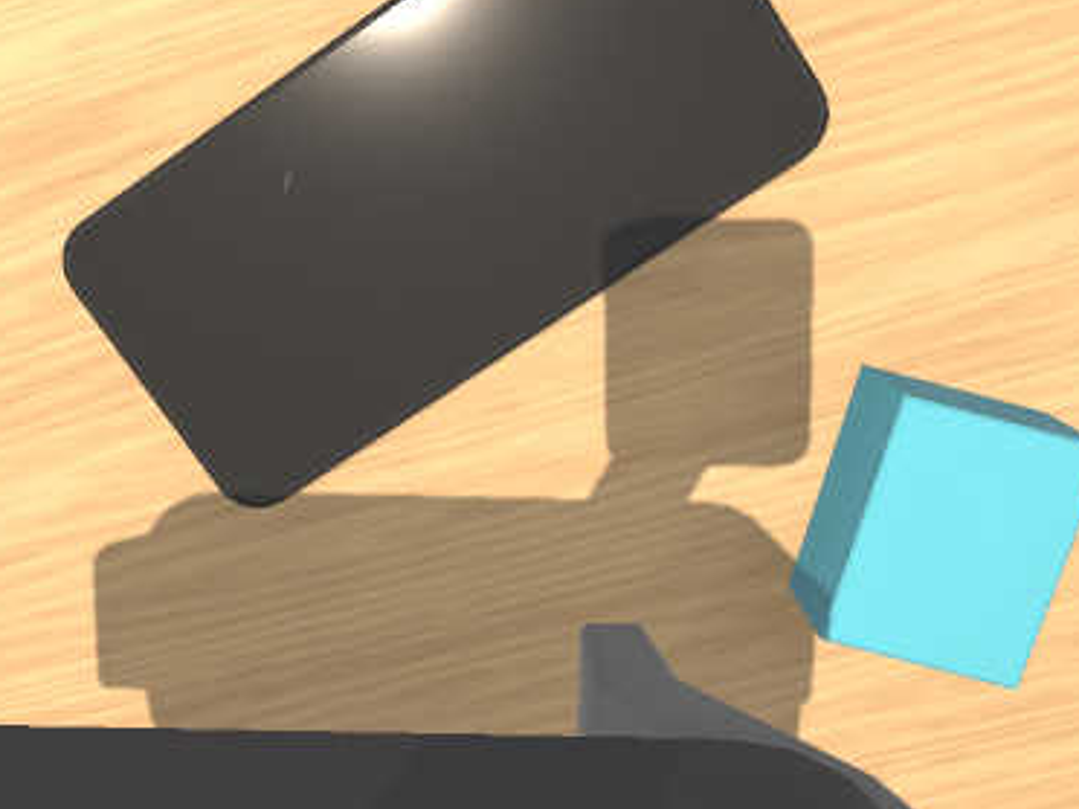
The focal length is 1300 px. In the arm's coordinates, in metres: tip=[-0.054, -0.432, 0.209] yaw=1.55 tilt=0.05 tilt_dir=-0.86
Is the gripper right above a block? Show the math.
Block: pixel (944, 526)
Spot straight below the gripper: (358, 447)
Error right in the image ≈ 0.117 m
Error up in the image ≈ -0.005 m
Image right, in the arm's axes = (cos(yaw), sin(yaw)) = (cos(1.55), sin(1.55)) = (0.021, 1.000)
Image up, in the arm's axes = (-sin(yaw), cos(yaw)) = (-1.000, 0.021)
Move = error right × image right + error up × image up = 0.117 × (0.021, 1.000) + (-0.005) × (-1.000, 0.021) = (0.007, 0.117) m
Goal = tip + move = (-0.054, -0.432) + (0.007, 0.117) = (-0.047, -0.315) m
Distance to move = √(0.007² + 0.117²) = 0.117 m
Lined up (within 0.02 m)? 0.117 ≥ 0.02, so no
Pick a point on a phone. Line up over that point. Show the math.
Phone: pixel (448, 178)
Spot straight below the gripper: (358, 447)
Error right in the image ≈ 0.020 m
Error up in the image ≈ 0.059 m
Image right, in the arm's axes = (cos(yaw), sin(yaw)) = (cos(1.55), sin(1.55)) = (0.021, 1.000)
Image up, in the arm's axes = (-sin(yaw), cos(yaw)) = (-1.000, 0.021)
Move = error right × image right + error up × image up = 0.020 × (0.021, 1.000) + 0.059 × (-1.000, 0.021) = (-0.059, 0.021) m
Goal = tip + move = (-0.054, -0.432) + (-0.059, 0.021) = (-0.113, -0.411) m
Distance to move = √((-0.059)² + 0.021²) = 0.063 m
Lined up to begin with (within 0.02 m)? 0.063 ≥ 0.02, so no
